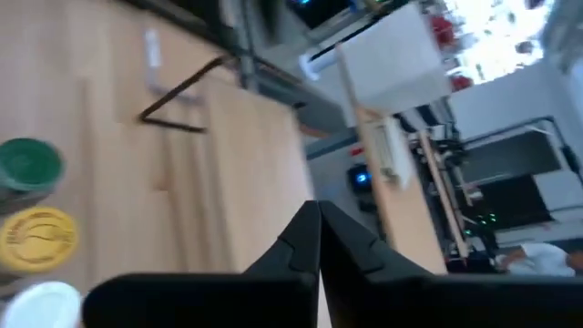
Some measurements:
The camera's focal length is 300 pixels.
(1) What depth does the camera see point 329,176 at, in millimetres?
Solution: approx. 2610 mm
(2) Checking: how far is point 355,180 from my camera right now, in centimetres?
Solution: approx. 294.3 cm
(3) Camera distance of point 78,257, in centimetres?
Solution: approx. 32.9 cm
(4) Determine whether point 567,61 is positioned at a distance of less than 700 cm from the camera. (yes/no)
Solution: yes
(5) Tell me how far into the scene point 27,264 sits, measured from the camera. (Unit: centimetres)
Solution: approx. 21.2 cm
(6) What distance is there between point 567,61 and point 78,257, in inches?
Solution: approx. 193.9 in
